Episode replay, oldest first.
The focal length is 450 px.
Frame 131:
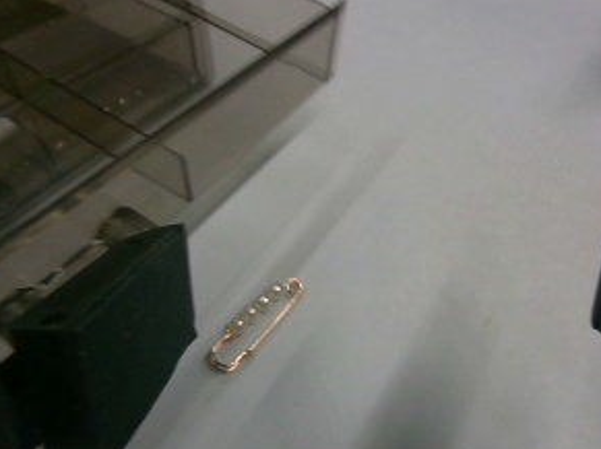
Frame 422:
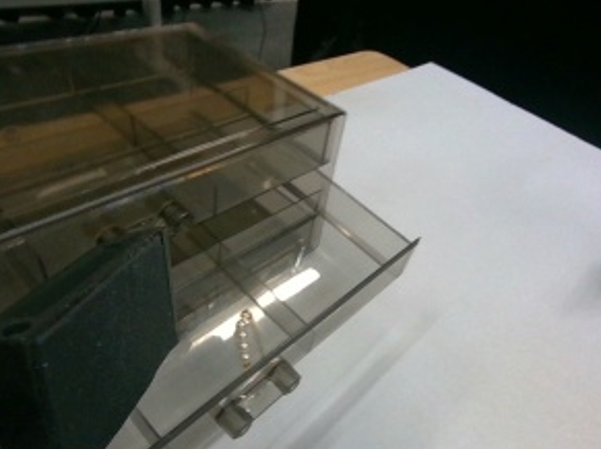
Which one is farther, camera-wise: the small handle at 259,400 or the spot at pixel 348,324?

spot at pixel 348,324

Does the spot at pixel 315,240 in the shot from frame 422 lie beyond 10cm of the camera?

yes

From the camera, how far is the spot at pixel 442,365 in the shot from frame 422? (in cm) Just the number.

25.0

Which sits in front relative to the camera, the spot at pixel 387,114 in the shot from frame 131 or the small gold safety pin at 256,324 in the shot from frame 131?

small gold safety pin at 256,324 in the shot from frame 131

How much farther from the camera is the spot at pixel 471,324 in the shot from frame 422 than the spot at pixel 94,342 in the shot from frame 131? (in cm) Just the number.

21.0

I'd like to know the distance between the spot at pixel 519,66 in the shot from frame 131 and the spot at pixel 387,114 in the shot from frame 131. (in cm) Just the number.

9.7

